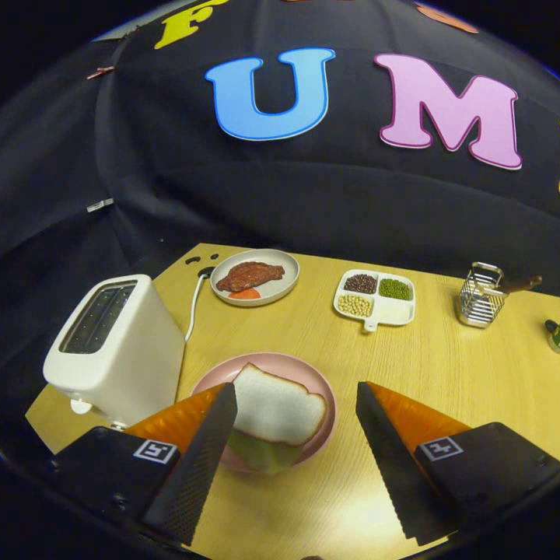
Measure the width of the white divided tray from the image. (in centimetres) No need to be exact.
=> 16 centimetres
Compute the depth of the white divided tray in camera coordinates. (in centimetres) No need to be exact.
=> 45 centimetres
